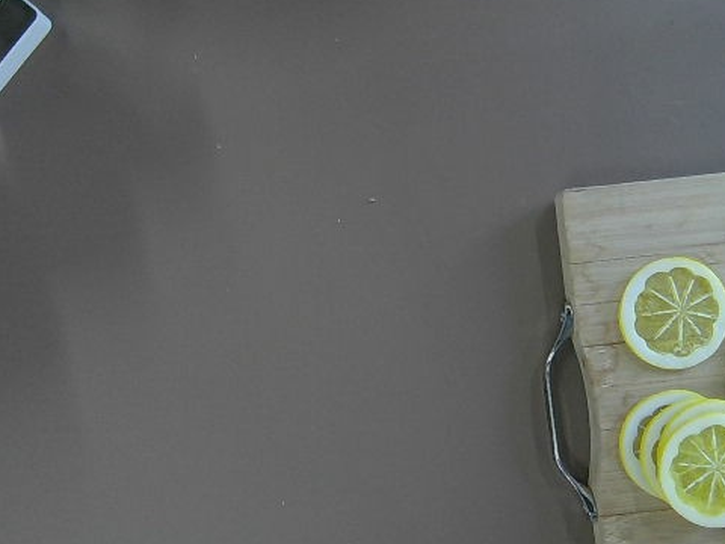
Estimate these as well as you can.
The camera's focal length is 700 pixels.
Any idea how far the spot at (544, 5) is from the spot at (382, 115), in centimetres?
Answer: ~10.9 cm
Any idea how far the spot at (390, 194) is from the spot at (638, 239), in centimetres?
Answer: ~13.4 cm
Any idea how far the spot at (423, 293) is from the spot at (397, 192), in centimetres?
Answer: ~5.7 cm
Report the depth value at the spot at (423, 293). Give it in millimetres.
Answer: Somewhere near 384 mm.
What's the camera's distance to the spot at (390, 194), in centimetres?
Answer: It's 38.8 cm away.
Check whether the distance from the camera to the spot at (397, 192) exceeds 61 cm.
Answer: no
